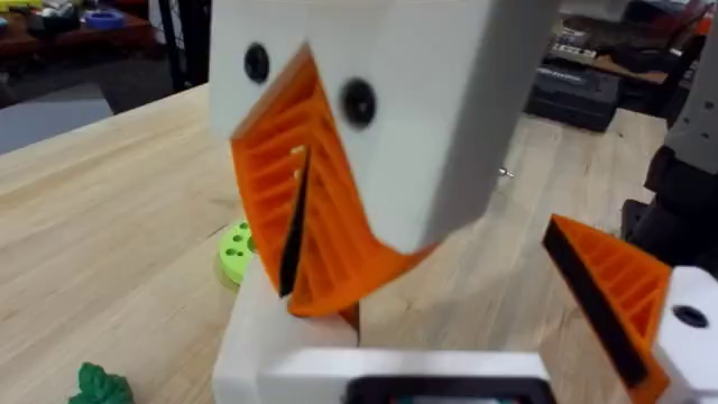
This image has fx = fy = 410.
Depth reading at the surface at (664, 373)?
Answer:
12.2 centimeters
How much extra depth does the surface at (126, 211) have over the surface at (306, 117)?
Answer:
30.9 centimeters
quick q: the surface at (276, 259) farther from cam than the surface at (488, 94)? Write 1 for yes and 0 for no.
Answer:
1
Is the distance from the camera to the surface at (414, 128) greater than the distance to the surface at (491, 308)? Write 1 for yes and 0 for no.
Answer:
0
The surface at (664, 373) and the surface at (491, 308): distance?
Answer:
25.9 centimeters
